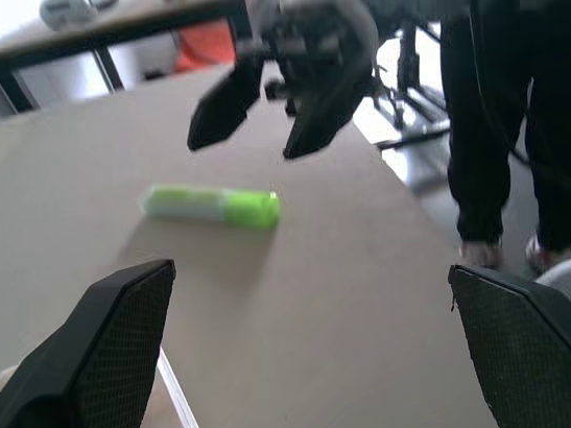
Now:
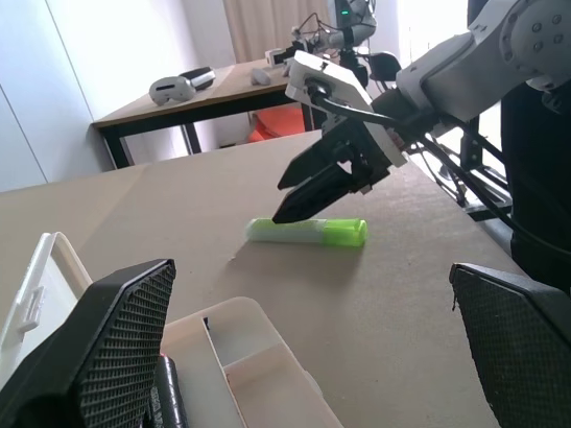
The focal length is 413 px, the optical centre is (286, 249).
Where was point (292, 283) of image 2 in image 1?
[195, 276]
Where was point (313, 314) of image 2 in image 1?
[217, 321]
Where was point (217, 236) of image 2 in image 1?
[111, 211]
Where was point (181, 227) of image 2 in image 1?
[69, 199]
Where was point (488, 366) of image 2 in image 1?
on the gripper
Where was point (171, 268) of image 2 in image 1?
on the gripper
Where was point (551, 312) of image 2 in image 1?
on the gripper
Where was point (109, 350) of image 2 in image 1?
on the gripper
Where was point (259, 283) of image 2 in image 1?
hidden
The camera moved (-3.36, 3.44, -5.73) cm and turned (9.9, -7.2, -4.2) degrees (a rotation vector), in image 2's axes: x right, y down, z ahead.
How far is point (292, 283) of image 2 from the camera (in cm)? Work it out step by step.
In image 1: (195, 276)
Lens distortion: small
With the camera's turn undone = (195, 276) rotated by (-9.9, 7.2, 4.2) degrees = (242, 343)
Disparity in y = 343 - 283 = 60 px
Pixels from centre = 343 - 249 = 94 px
Depth = (focal length * move down - pixels from centre * move ahead) / disparity = (413 * 3.44 - 94 * (-5.73)) / 60 = (1420.72 - (-538.62)) / 60 = 1959.34 / 60 = 32.7 cm
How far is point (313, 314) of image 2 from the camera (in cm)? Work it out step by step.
In image 1: (217, 321)
Lens distortion: small
With the camera's turn undone = (217, 321) rotated by (-9.9, 7.2, 4.2) degrees = (260, 392)
Disparity in y = 392 - 314 = 78 px
Pixels from centre = 392 - 249 = 143 px
Depth = (focal length * move down - pixels from centre * move ahead) / disparity = (413 * 3.44 - 143 * (-5.73)) / 78 = (1420.72 - (-819.39)) / 78 = 2240.11 / 78 = 28.7 cm
